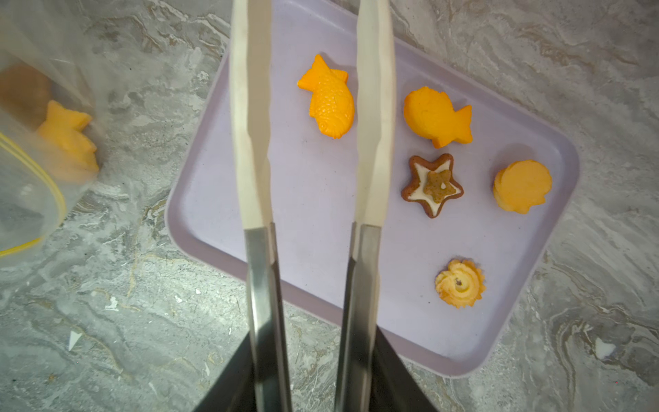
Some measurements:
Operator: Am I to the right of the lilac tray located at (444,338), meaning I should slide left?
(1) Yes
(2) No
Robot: 2
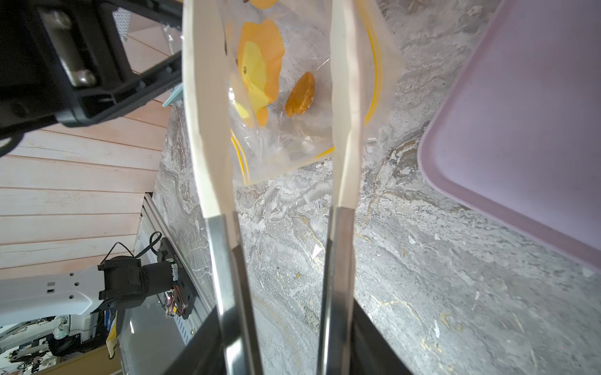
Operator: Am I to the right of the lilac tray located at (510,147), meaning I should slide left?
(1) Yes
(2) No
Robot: 2
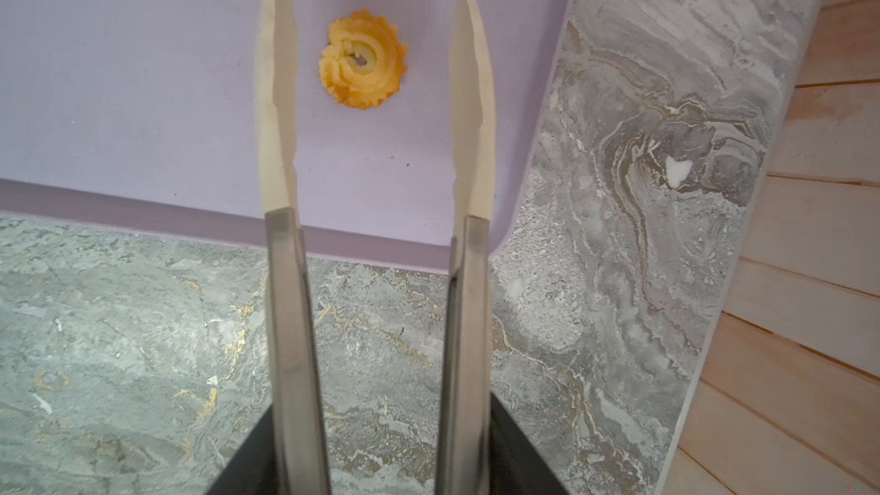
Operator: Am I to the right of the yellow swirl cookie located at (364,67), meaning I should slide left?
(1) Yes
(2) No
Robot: 1
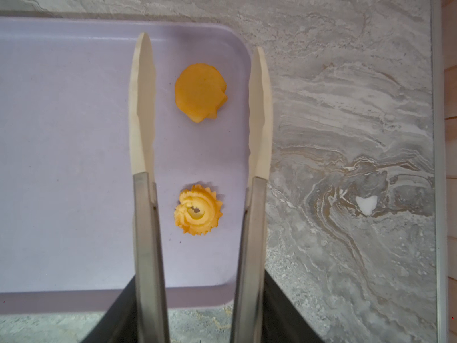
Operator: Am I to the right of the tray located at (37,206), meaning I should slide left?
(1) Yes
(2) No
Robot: 1
